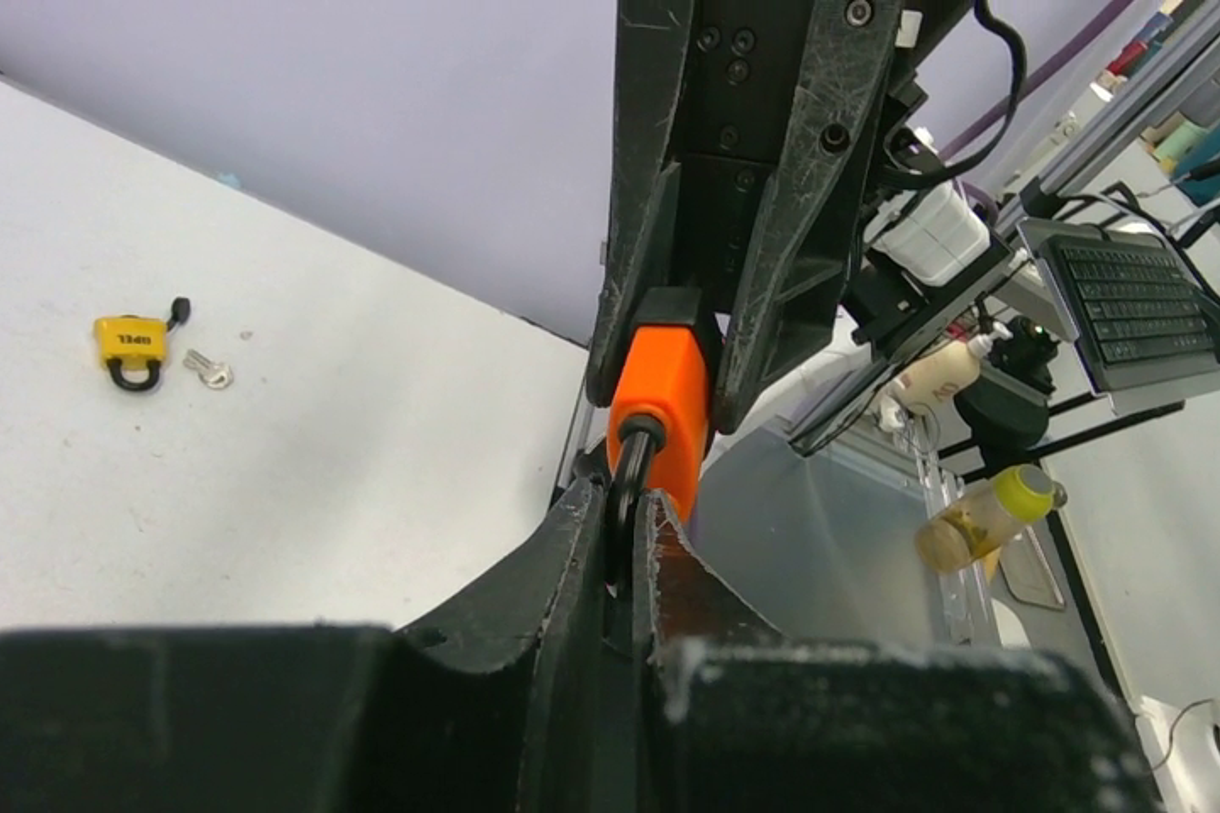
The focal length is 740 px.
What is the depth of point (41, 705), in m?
0.03
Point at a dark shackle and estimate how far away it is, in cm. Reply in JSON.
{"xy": [627, 466], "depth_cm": 14.5}
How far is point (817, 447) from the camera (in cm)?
94.8
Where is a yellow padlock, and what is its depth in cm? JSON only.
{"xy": [131, 344], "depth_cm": 58.6}
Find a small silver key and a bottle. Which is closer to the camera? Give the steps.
Small silver key: at (207, 366), depth ≈ 63.0 cm
Bottle: at (990, 517), depth ≈ 87.1 cm
Comparison: 63.0 < 87.1
Closer: small silver key
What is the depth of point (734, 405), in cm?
17.0
